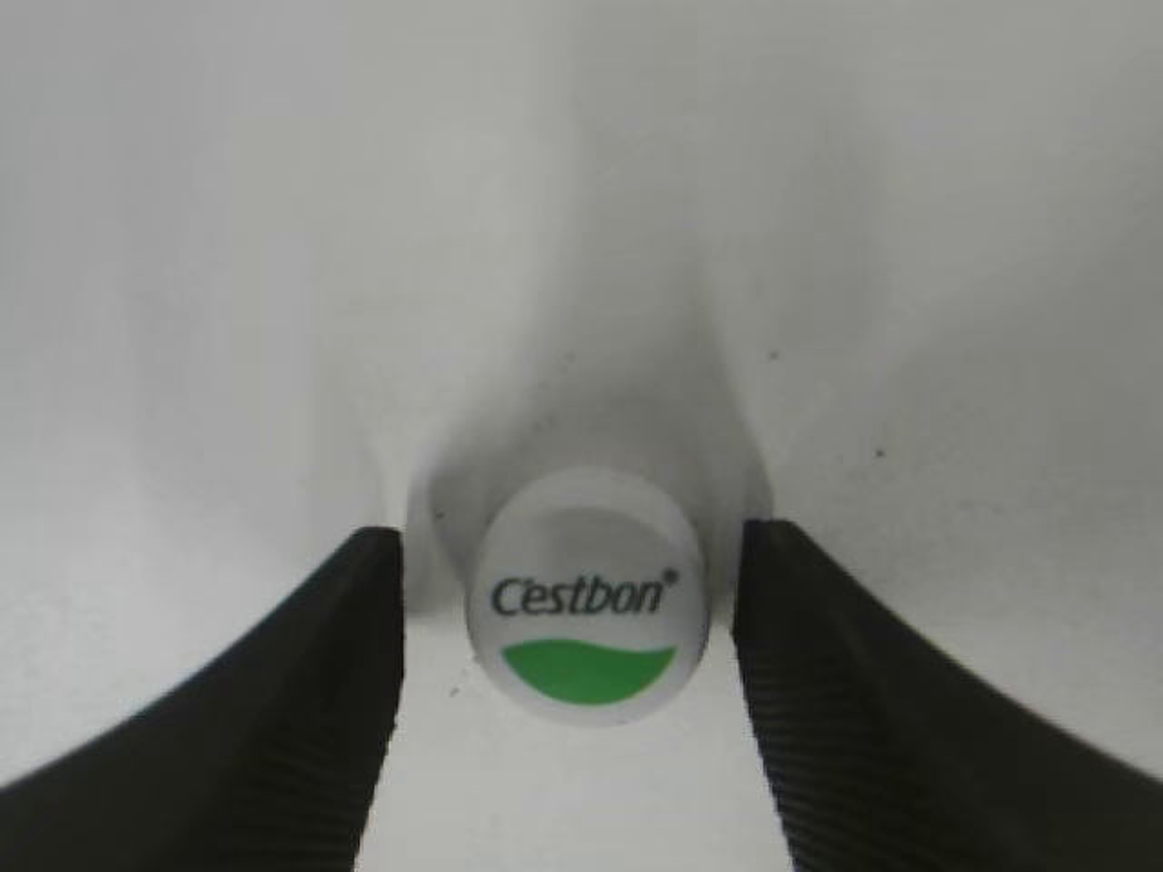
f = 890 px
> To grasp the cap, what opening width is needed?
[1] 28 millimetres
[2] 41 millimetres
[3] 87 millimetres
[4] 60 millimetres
1
